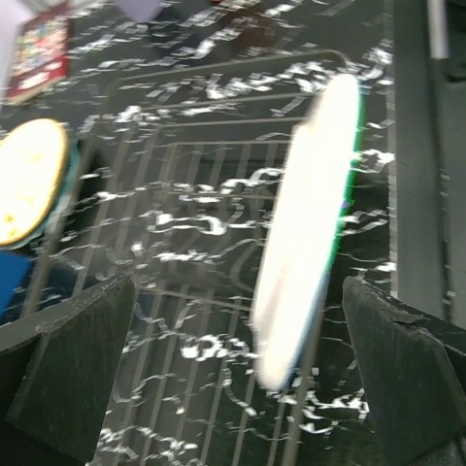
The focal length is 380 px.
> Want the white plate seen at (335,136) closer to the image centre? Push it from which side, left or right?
Right
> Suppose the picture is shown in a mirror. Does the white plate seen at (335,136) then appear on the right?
No
